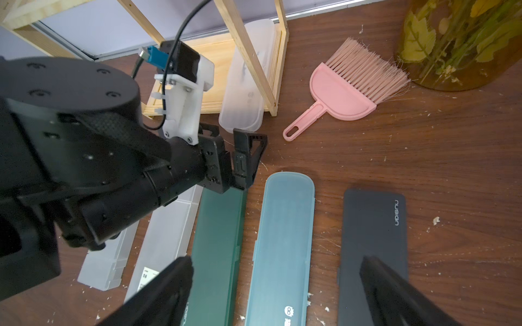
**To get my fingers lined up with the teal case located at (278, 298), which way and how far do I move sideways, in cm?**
1.2 to the right

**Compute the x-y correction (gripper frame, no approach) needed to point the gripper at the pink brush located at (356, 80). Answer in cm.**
14.5 to the right, 6.7 up

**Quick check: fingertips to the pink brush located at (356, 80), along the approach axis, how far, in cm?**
26.9

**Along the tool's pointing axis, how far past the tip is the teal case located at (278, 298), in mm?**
73

